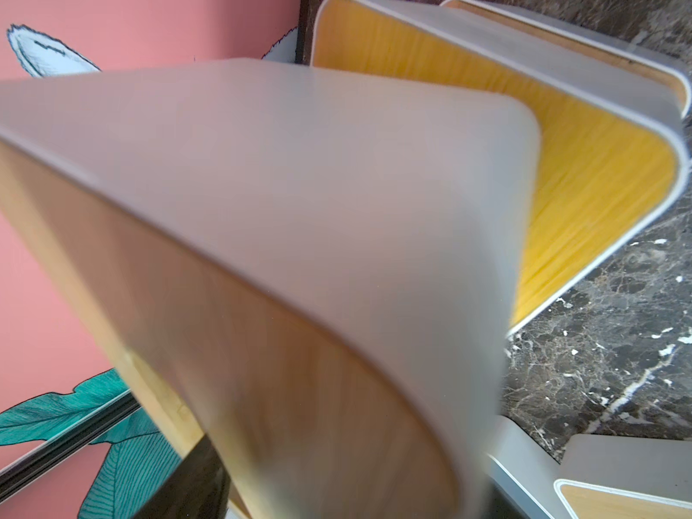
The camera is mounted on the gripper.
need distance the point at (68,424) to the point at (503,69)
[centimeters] 80.3 cm
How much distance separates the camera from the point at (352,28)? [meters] 0.112 m
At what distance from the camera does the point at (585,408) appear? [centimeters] 31.3 cm
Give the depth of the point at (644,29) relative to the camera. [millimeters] 196 mm
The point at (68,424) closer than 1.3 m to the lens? yes
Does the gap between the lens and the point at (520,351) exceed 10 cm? yes
